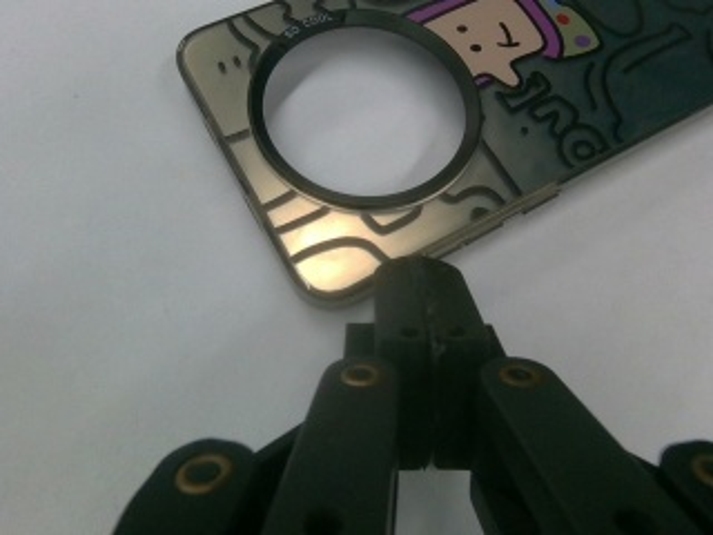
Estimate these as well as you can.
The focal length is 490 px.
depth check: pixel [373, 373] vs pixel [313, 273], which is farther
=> Pixel [313, 273].
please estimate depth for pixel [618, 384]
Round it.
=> Approx. 4 inches.
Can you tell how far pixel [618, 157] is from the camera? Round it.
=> Approx. 5 inches.
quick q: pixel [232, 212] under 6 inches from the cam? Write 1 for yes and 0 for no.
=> 1
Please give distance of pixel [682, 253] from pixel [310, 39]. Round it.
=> Approx. 4 inches.
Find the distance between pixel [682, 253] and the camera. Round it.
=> Approx. 5 inches.
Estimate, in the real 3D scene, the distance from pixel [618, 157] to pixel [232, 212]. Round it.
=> Approx. 4 inches.
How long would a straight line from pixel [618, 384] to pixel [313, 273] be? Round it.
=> Approx. 3 inches.
